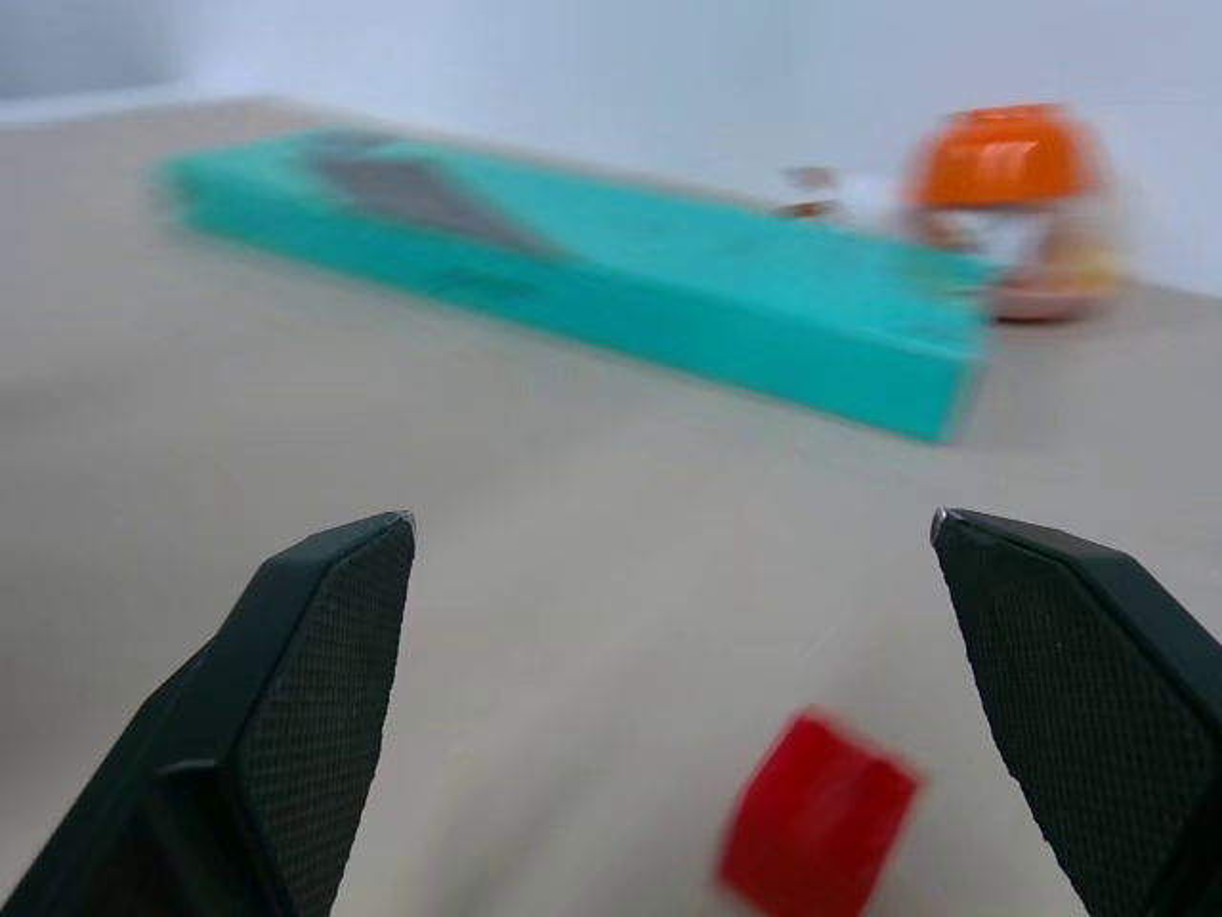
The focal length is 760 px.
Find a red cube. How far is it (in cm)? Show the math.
Position in the image: (818, 837)
Opposite edges: (744, 790), (887, 858)
Size in pixels = √((887 − 744)² + (858 − 790)²) = 158 px
True size ≈ 2.9 cm
Depth = focal length × true size ÷ size in pixels = 760 × 2.9 ÷ 158 = 13.9 cm
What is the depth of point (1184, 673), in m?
0.061
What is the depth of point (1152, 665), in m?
0.063
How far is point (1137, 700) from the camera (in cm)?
6.4
